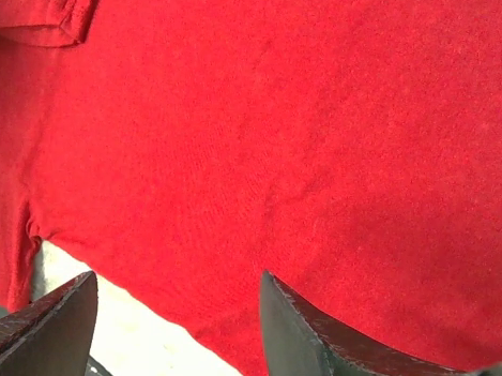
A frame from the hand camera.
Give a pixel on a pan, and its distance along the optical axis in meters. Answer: Pan not visible
Give the pixel coordinates of a red t-shirt. Answer: (269, 116)
